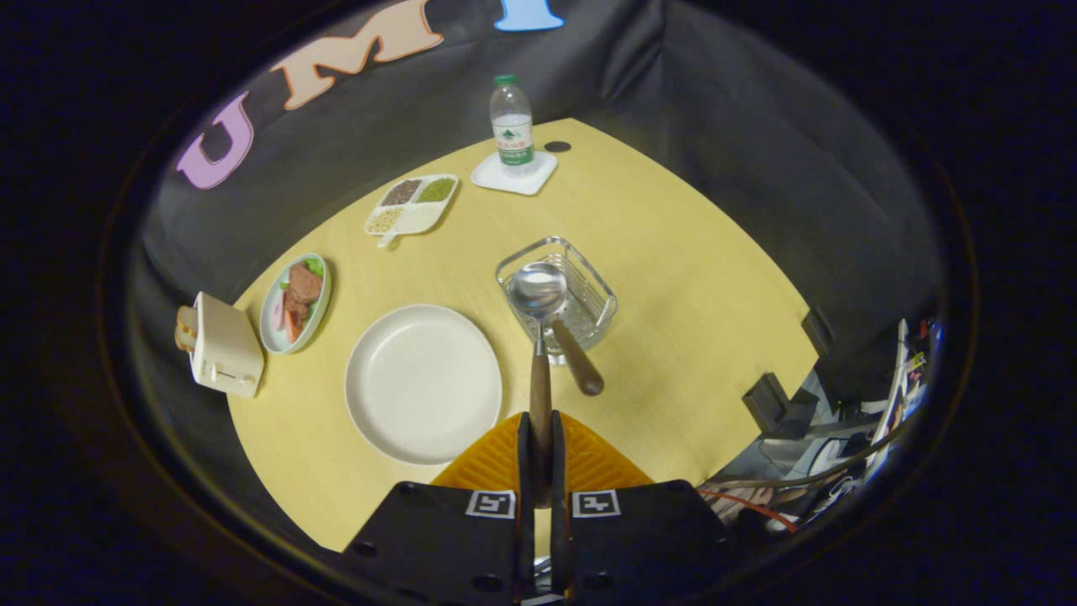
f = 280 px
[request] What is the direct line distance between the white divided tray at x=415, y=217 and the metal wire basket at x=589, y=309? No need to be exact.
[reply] around 337 millimeters
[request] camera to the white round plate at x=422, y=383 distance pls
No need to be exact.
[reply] around 288 millimeters
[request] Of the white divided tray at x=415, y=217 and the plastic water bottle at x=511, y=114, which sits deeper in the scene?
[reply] the white divided tray
